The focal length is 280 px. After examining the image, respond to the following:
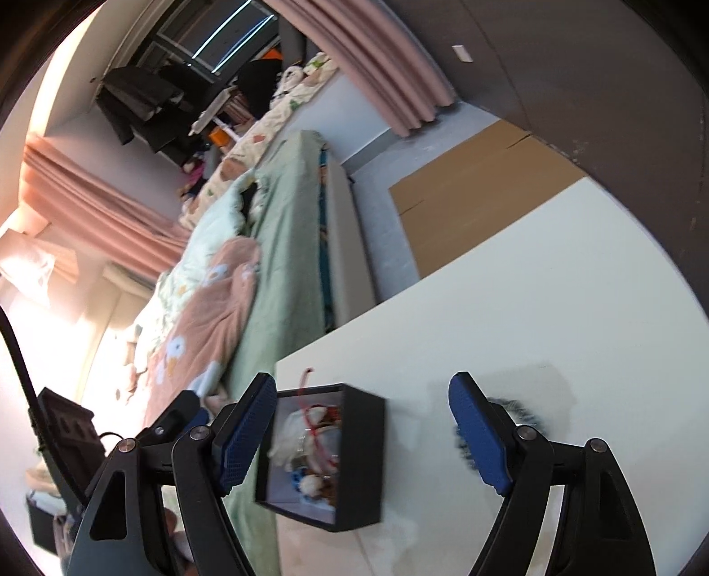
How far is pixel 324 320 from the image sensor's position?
0.525 meters

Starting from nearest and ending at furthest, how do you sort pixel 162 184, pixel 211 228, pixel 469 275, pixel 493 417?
1. pixel 493 417
2. pixel 469 275
3. pixel 211 228
4. pixel 162 184

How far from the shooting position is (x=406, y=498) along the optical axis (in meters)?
0.164

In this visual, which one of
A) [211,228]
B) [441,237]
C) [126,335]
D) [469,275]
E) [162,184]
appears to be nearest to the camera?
[469,275]

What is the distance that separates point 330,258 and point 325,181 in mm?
479

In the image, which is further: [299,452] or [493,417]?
[299,452]

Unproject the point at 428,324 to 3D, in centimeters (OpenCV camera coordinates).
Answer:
(6.5, 3.1, 23.5)

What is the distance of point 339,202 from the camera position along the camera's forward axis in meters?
1.024

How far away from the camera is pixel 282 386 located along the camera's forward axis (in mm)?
327

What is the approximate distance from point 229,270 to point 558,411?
2.139ft

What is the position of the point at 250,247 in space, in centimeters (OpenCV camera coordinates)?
(-26.2, -10.3, 65.9)

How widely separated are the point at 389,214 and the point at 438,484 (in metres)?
1.078

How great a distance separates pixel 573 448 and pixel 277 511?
219 millimetres

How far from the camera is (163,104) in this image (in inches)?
53.07

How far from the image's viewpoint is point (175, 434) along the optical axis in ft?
0.423

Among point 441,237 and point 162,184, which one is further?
point 162,184

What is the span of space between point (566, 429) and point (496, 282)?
0.130 meters

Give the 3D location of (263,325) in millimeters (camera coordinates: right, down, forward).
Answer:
(-154, 63, 452)

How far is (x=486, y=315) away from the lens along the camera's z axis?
0.660 feet

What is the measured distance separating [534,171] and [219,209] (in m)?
1.056

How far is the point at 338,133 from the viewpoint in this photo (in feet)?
4.610

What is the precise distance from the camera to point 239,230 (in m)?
0.735

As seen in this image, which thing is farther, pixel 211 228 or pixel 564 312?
pixel 211 228
